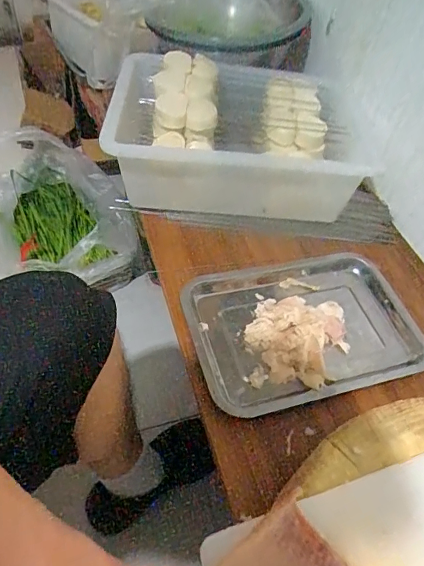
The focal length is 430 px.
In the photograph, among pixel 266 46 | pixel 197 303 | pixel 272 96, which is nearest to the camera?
pixel 197 303

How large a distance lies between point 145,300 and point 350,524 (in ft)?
2.23

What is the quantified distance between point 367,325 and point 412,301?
0.11 meters

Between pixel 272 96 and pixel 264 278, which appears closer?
pixel 264 278

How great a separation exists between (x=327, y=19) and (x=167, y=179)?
47.0 cm

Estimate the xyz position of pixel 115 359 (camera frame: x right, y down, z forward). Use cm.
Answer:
(-11.0, 8.7, 49.8)

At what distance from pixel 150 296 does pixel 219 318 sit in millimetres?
417

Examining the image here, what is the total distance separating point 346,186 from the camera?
2.195 feet

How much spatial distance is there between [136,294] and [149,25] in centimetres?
55.7

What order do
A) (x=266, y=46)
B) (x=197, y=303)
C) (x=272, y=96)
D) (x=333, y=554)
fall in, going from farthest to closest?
(x=266, y=46) → (x=272, y=96) → (x=197, y=303) → (x=333, y=554)

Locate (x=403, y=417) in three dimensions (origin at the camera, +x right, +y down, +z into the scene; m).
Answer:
(0.203, 0.143, 0.461)

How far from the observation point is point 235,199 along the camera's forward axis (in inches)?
26.91

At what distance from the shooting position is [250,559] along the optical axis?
1.130 ft

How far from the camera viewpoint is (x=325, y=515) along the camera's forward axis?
0.38 m

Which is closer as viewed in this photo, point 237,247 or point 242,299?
point 242,299

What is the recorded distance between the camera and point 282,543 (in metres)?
0.36

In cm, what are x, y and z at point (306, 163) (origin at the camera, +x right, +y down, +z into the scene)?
(13.7, -17.5, 63.5)

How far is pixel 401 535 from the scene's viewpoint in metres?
0.38

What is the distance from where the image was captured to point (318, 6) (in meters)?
0.80

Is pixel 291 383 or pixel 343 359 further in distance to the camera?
pixel 343 359

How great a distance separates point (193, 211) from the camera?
708 millimetres

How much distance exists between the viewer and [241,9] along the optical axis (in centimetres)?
93.4

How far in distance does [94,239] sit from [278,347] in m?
0.42
